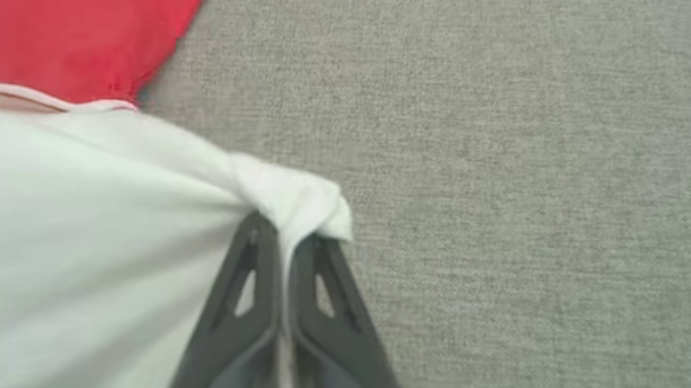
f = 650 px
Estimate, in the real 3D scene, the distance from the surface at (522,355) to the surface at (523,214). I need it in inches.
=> around 1.6 inches
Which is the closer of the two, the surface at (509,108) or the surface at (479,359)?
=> the surface at (479,359)
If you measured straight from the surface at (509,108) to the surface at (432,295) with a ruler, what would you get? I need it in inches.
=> around 2.8 inches
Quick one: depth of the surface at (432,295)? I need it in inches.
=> around 6.7 inches
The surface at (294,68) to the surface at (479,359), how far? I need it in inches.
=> around 4.4 inches
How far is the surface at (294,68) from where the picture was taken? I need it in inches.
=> around 8.6 inches
